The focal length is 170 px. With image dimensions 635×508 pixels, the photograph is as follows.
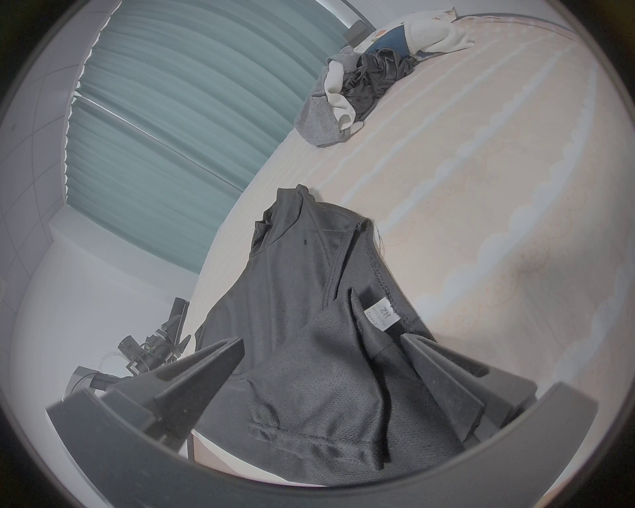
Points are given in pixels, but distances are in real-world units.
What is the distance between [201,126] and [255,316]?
67.04 inches

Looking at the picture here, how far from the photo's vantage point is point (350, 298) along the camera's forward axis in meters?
0.12

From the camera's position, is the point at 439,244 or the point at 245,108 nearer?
the point at 439,244

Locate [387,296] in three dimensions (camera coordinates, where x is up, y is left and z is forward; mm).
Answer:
(-30, -50, 115)

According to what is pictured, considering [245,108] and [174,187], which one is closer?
[245,108]

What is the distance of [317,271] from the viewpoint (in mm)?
178

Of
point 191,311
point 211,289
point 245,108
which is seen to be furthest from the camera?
point 245,108

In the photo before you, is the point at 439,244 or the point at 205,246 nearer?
the point at 439,244

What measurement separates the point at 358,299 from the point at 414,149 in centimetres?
16.4

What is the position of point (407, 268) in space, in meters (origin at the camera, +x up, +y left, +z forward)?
(-0.011, -0.064, 0.114)

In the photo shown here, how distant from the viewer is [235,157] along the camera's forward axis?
1.34 m

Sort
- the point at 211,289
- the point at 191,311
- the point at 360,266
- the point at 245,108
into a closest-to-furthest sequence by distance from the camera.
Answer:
the point at 360,266 → the point at 211,289 → the point at 191,311 → the point at 245,108

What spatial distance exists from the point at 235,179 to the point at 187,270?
5.535ft

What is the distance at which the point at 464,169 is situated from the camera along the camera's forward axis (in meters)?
0.10

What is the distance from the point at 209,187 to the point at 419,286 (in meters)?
1.93

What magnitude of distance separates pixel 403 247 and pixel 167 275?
9.365ft

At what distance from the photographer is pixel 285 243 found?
26.0 centimetres

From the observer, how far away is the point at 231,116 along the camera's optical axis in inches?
42.90

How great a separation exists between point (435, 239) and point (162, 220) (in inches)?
97.25

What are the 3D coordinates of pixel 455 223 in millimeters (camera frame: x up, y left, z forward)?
(21, -96, 98)

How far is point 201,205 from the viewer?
160.3 centimetres

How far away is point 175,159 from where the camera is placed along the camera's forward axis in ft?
3.94

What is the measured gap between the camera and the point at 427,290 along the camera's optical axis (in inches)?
3.83
